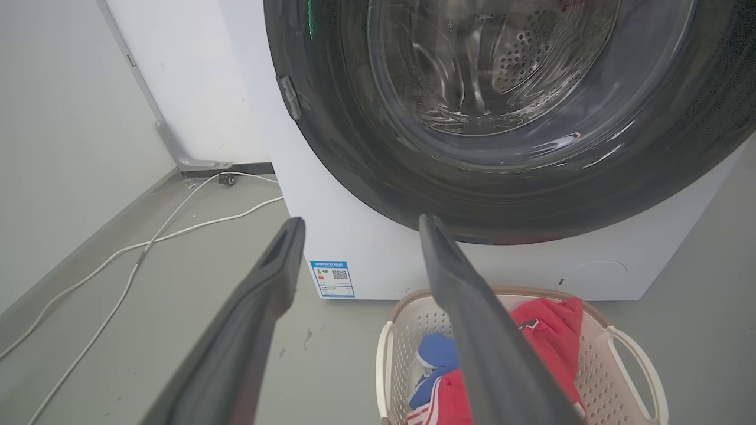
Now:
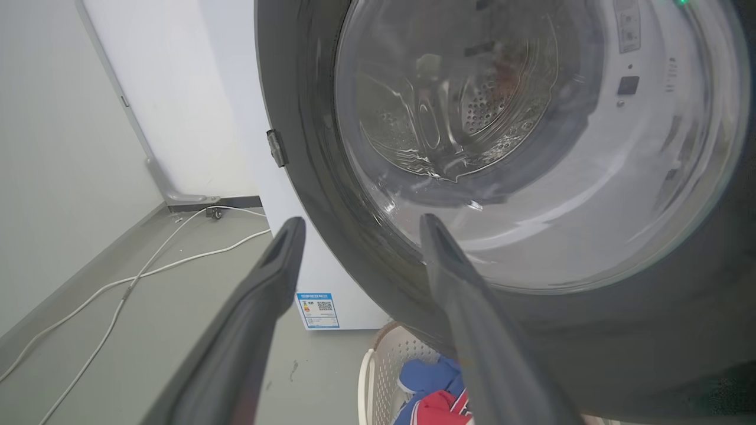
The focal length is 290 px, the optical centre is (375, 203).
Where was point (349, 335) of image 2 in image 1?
[364, 305]
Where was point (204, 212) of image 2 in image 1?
[217, 178]
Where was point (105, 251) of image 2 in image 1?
[119, 215]
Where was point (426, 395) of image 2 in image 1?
[448, 371]
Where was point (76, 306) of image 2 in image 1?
[92, 270]
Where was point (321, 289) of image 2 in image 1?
[336, 257]
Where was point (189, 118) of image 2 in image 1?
[197, 79]
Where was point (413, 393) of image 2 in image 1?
[433, 368]
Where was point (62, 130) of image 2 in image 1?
[67, 89]
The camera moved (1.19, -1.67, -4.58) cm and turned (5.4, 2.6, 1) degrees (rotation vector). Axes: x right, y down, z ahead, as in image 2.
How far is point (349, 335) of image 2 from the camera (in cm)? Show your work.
Match in image 1: (364, 305)
Lens distortion: small
Without the rotation = (364, 305) rotated by (-5.4, -2.6, -1) degrees = (352, 337)
Parallax in x = 352 − 349 = 3 px, too small to triangulate
Depth ≈ 62.7 cm
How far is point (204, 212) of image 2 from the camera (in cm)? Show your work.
Match in image 1: (217, 178)
Lens distortion: small
Without the rotation = (217, 178) rotated by (-5.4, -2.6, -1) degrees = (200, 208)
Parallax in x = 200 − 204 = -4 px, too small to triangulate
Depth ≈ 115.1 cm
